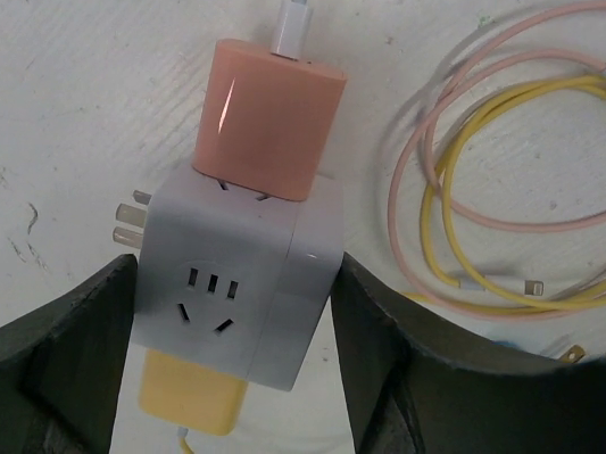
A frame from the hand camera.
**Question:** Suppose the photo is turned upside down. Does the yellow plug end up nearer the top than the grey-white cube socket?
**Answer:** Yes

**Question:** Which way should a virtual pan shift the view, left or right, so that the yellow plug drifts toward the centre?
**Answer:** Left

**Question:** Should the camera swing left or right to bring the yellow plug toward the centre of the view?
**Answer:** Left

